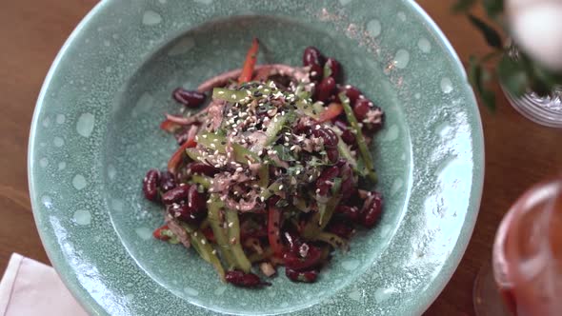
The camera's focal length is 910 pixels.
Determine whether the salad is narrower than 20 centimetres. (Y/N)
Y

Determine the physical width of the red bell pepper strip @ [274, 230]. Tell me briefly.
Maybe 0.5 centimetres.

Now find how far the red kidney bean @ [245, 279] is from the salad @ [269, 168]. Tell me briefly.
Straight line: 4.8 centimetres.

